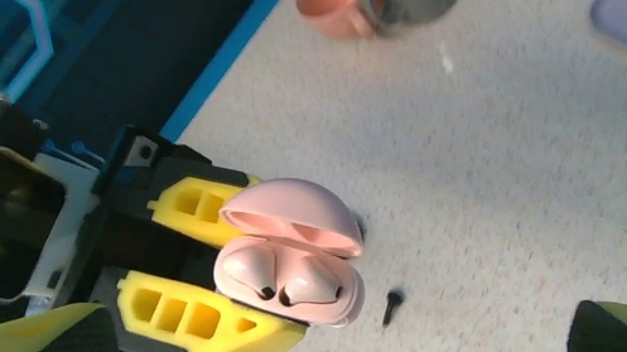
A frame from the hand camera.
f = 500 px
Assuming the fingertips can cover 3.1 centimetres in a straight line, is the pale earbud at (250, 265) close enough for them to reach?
no
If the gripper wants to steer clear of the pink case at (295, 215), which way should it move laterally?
right
